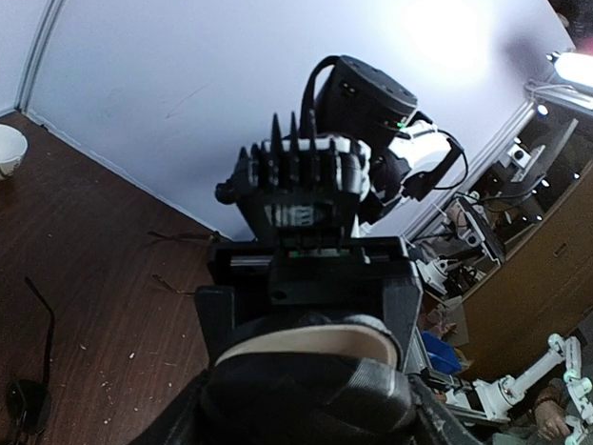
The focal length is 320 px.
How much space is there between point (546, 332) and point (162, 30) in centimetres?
306.2

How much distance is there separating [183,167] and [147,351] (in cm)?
42.9

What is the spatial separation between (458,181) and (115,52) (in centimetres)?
83.4

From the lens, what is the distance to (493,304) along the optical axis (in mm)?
2485

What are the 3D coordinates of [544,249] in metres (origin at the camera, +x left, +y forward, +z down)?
(-2.167, 2.215, 0.220)

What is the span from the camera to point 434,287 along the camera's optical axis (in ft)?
4.314

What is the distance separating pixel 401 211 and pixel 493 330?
243.0 centimetres

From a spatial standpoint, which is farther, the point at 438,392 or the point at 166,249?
the point at 438,392

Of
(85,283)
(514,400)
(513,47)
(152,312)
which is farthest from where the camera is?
(514,400)

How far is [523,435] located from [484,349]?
2.004 meters

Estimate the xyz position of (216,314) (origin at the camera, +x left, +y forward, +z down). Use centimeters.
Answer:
(3.6, 13.7, 4.1)

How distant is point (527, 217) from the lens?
321.6 cm

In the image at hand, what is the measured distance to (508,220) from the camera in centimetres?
322.3

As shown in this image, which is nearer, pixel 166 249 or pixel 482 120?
pixel 166 249

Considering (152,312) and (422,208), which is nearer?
(152,312)

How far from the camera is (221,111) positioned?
0.632 m

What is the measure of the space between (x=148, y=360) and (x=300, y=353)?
39.4 centimetres

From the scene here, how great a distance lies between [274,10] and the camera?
1.747 feet

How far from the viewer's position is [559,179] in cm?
299.0

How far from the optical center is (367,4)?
1.716ft

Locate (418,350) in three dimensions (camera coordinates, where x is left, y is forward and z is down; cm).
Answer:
(-35.9, 84.9, 37.5)

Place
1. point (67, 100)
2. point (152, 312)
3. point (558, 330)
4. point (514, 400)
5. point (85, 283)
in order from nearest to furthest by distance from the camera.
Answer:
point (85, 283) → point (152, 312) → point (67, 100) → point (514, 400) → point (558, 330)

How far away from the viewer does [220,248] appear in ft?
0.525
